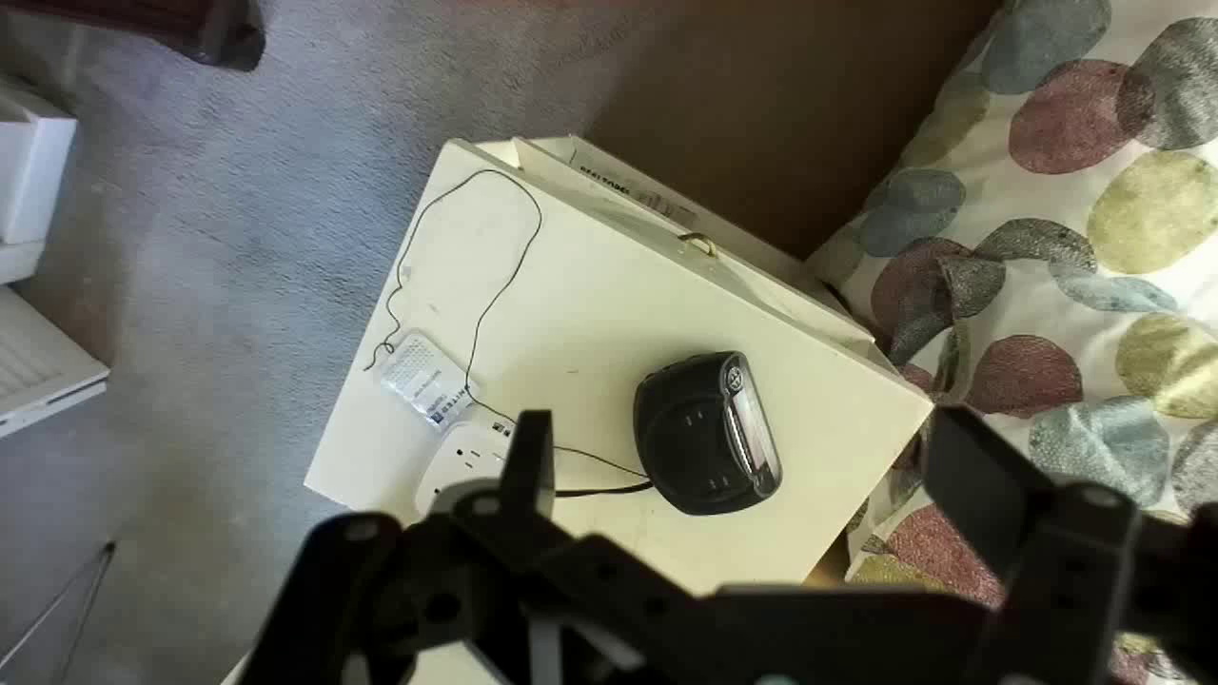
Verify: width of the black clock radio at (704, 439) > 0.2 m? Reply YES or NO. NO
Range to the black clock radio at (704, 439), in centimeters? 55.4 cm
